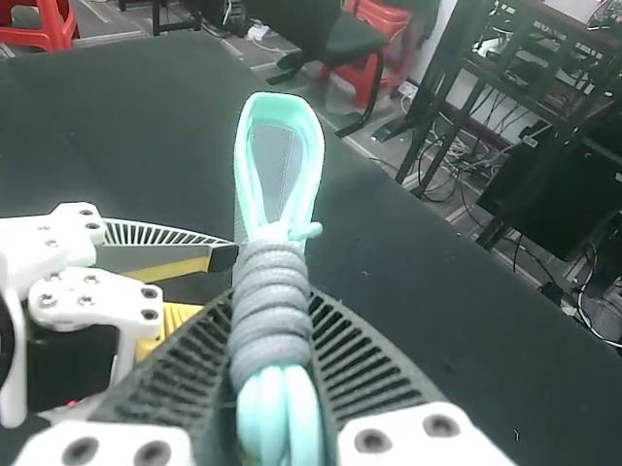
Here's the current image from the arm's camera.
point-to-point distance the point at x=98, y=18–the point at x=555, y=239 (millimeters) ... 2210
distance camera to the point at x=555, y=239 (millimeters) ... 1500
nearer of the point at x=374, y=302 and the point at x=483, y=169 ... point at x=374, y=302
Euclidean the point at x=294, y=447–the point at x=121, y=310 (millimeters) ... 81
